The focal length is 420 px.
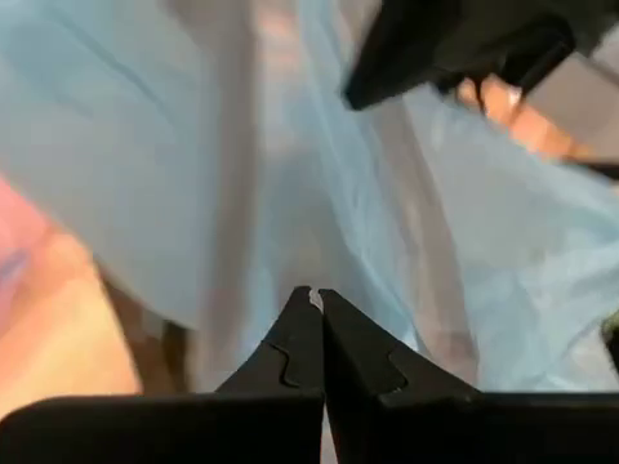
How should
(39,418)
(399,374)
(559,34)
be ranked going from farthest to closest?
(559,34)
(399,374)
(39,418)

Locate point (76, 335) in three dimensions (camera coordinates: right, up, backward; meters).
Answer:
(-0.222, -0.099, -0.381)

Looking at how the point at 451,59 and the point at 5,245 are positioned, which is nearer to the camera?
the point at 451,59

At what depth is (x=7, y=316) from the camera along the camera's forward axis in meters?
0.37

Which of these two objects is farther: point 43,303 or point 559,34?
point 43,303

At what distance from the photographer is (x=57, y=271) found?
1.306 ft

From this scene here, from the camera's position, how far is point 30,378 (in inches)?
14.03

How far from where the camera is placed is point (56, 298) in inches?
15.28

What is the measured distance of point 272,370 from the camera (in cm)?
6.3

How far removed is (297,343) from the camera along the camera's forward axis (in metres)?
0.07

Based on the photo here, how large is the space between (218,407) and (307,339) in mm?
42

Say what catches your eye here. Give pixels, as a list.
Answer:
- blue bag [383, 193]

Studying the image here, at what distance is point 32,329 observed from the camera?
0.37 m

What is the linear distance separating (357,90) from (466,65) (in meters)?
0.04

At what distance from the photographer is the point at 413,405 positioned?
0.05 meters

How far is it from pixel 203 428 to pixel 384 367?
0.122ft

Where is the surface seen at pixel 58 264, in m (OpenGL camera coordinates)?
(-0.252, -0.033, -0.401)
